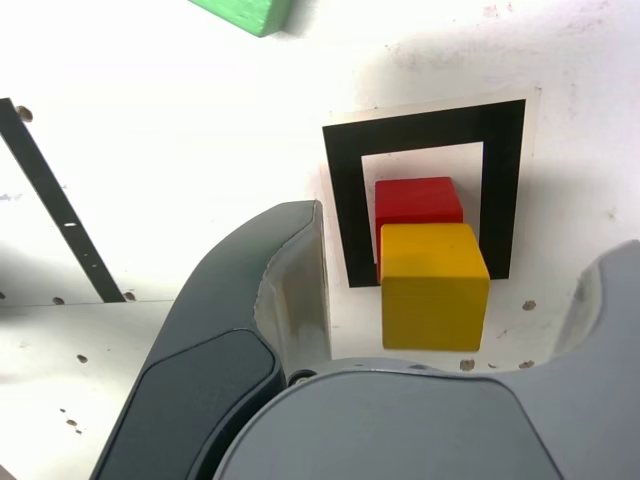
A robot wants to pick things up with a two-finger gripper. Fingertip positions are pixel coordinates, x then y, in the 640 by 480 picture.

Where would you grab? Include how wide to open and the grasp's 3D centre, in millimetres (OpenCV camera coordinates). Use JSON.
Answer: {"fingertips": [[356, 269], [498, 266]], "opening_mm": 63, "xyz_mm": [50, 12, 178]}

